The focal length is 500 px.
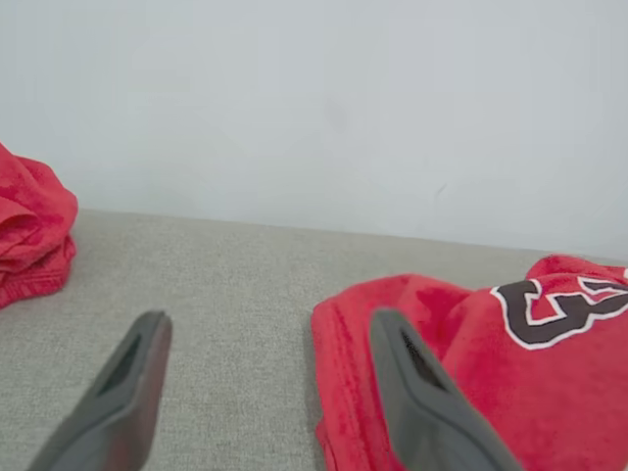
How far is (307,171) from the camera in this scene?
653mm

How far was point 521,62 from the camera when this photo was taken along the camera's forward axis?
2.104 ft

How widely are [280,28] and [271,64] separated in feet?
0.133

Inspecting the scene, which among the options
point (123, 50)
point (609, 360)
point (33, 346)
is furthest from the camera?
point (123, 50)

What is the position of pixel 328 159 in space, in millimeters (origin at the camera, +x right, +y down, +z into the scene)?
(15, -96, 650)

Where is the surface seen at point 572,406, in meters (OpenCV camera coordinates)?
(0.097, 0.065, 0.199)

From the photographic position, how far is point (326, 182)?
665mm

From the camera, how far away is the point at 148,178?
61.7 cm

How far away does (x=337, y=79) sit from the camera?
0.607 meters

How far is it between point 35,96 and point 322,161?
351 mm

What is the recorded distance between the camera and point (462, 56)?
623mm

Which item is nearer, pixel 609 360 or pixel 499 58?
pixel 609 360

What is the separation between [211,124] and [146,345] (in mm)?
543

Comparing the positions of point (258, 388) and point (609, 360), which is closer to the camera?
point (609, 360)

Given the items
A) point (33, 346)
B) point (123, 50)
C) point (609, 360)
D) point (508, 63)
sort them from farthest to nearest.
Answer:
point (508, 63) → point (123, 50) → point (33, 346) → point (609, 360)

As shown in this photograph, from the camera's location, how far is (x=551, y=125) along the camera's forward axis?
27.05 inches

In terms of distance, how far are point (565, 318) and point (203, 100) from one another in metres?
0.472

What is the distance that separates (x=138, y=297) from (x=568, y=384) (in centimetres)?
24.0

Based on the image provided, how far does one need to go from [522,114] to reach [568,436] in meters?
0.558

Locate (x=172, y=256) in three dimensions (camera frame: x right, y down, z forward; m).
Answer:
(-0.108, 0.016, 0.373)

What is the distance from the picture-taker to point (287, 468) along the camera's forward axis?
0.225 m

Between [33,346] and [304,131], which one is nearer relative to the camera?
[33,346]

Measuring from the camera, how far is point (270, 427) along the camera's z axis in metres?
0.242
